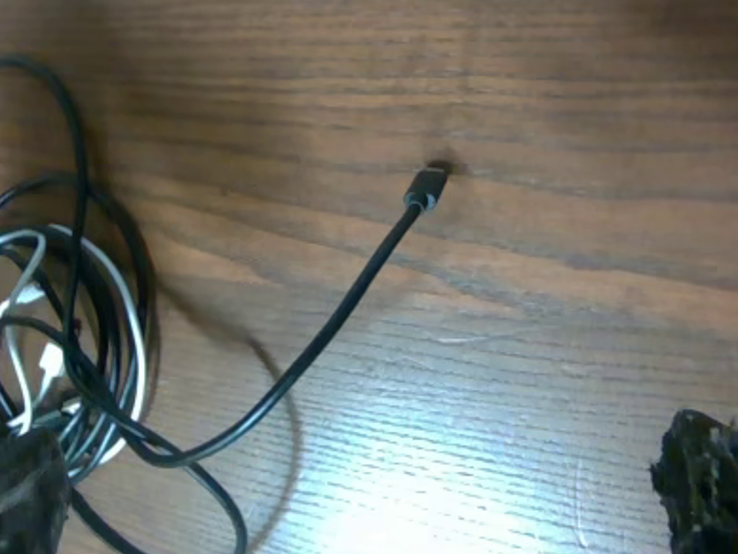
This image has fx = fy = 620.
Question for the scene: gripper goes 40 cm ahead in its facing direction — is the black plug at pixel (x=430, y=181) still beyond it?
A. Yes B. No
B. No

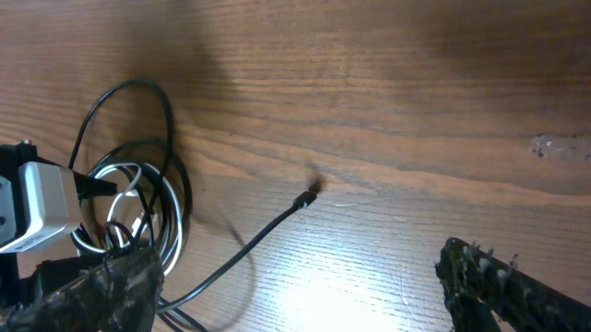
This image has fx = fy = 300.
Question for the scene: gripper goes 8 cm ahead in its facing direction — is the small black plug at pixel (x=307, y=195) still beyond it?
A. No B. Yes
B. Yes

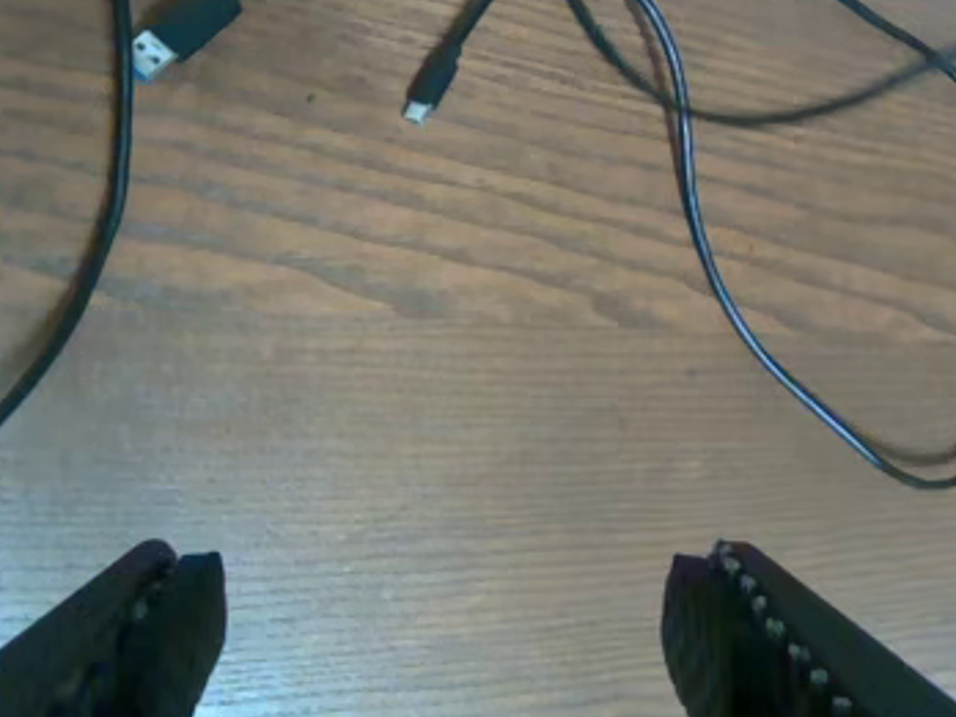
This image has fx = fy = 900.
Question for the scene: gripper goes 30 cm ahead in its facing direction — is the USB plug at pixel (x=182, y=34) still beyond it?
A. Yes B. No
B. No

